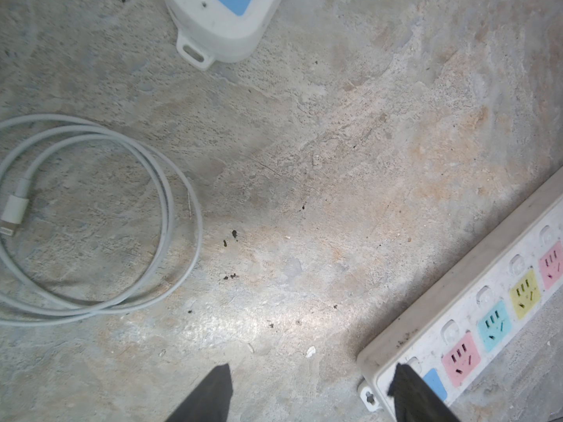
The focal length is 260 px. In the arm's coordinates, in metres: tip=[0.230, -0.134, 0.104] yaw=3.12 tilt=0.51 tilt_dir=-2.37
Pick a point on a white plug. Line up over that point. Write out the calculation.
White plug: at (15, 206)
Spot straight below the gripper: (265, 286)
Error right in the picture: about -0.120 m
Error up in the picture: about 0.054 m
Picture right, in the arm's axes = (cos(yaw), sin(yaw)) = (cos(3.12), sin(3.12)) = (-1.000, 0.022)
Picture up, in the arm's axes = (-sin(yaw), cos(yaw)) = (-0.022, -1.000)
Move = error right * picture right + error up * picture up = -0.120 * (-1.000, 0.022) + 0.054 * (-0.022, -1.000) = (0.119, -0.057) m
New position = tip + move = (0.230, -0.134) + (0.119, -0.057) = (0.349, -0.191) m
Distance to move = sqrt(0.119^2 + (-0.057)^2) = 0.132 m
Lined up already (within 0.02 m)? 0.132 >= 0.02, so no
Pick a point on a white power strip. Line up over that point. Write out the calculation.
White power strip: at (465, 319)
Spot straight below the gripper: (265, 286)
Error right in the picture: about 0.158 m
Error up in the picture: about -0.037 m
Picture right, in the arm's axes = (cos(yaw), sin(yaw)) = (cos(3.12), sin(3.12)) = (-1.000, 0.022)
Picture up, in the arm's axes = (-sin(yaw), cos(yaw)) = (-0.022, -1.000)
Move = error right * picture right + error up * picture up = 0.158 * (-1.000, 0.022) + (-0.037) * (-0.022, -1.000) = (-0.157, 0.040) m
New position = tip + move = (0.230, -0.134) + (-0.157, 0.040) = (0.073, -0.094) m
Distance to move = sqrt((-0.157)^2 + 0.040^2) = 0.162 m
Lined up already (within 0.02 m)? 0.162 >= 0.02, so no
